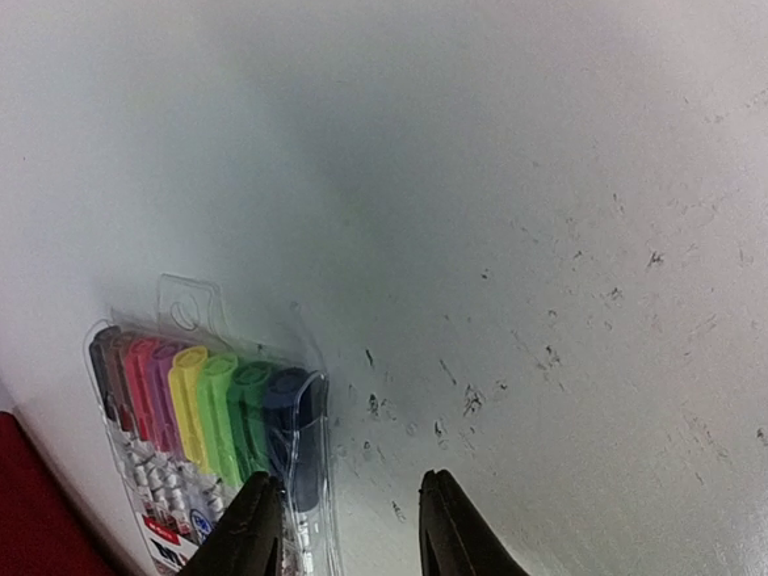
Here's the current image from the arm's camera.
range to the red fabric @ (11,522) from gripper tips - 28.8 centimeters
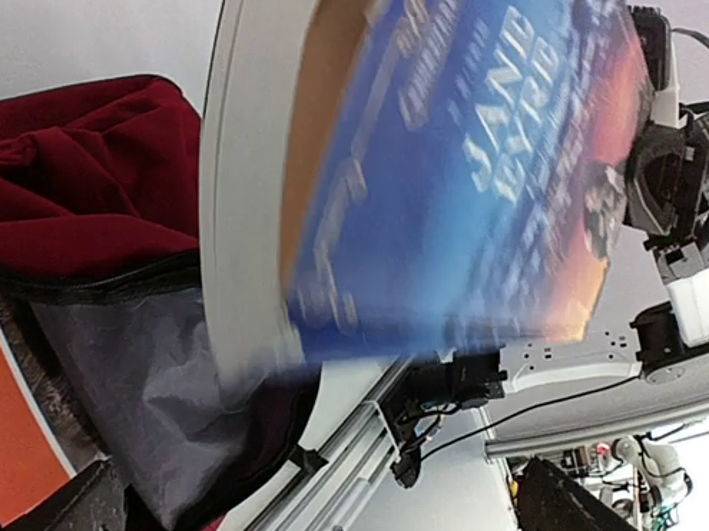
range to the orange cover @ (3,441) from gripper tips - 21.1 centimeters
